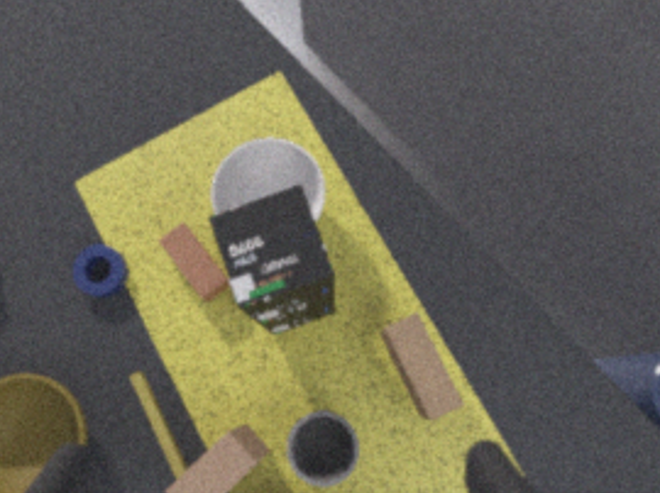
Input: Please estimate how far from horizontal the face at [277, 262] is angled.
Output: Roughly 0°
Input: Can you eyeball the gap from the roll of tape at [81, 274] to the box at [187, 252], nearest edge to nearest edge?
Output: Roughly 4.8 cm
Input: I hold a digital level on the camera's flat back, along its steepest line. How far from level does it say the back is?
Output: Roughly 14°
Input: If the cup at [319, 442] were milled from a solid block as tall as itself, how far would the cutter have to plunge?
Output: Roughly 6.4 cm
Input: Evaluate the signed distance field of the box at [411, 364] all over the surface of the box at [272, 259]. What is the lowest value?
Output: Roughly 5.3 cm
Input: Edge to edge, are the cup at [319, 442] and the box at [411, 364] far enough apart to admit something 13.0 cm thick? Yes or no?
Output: No
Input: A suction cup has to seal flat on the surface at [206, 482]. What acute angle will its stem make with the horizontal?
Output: Roughly 90°
